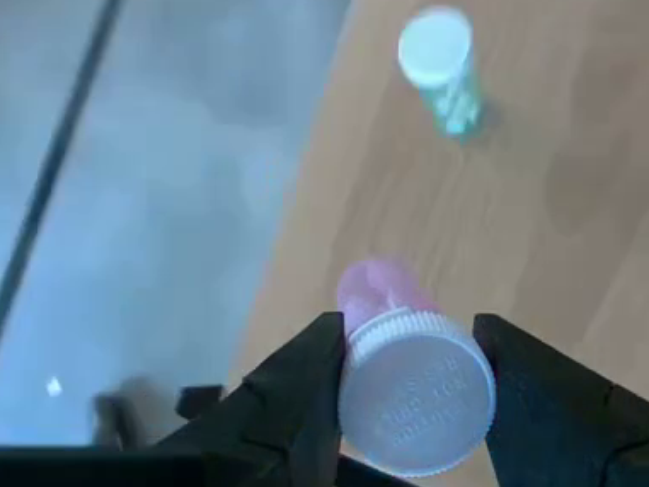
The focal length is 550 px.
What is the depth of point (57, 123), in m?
1.669
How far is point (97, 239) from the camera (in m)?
1.554
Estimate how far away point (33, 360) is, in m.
1.563
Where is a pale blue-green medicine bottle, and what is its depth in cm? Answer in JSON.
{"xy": [435, 41], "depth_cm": 19.4}
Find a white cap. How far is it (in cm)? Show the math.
Location: (419, 392)
Edge pixels: (417, 312), (417, 475)
Size in the image = 475 - 312 = 163 px
Physical size ≈ 2.7 cm
Distance = focal length · physical size / size in the image = 550 · 2.7 / 163 = 9.1 cm
